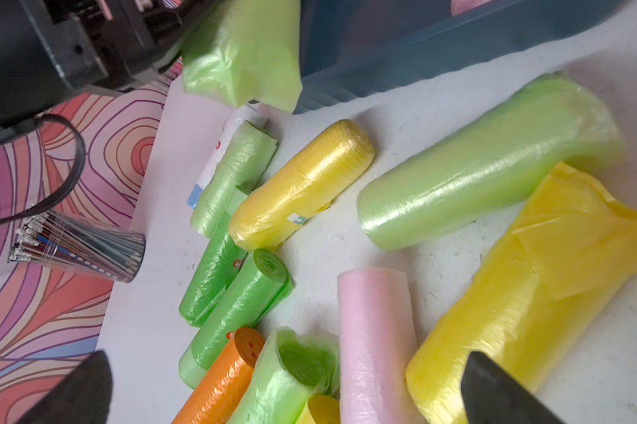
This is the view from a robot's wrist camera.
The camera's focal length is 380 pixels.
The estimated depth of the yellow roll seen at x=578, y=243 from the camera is 170 millimeters.
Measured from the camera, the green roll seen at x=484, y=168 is 221 millimeters away.
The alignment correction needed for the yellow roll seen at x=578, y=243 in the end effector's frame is 131 millimeters right and 20 millimeters down.
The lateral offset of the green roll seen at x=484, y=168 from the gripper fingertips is 116 millimeters right.
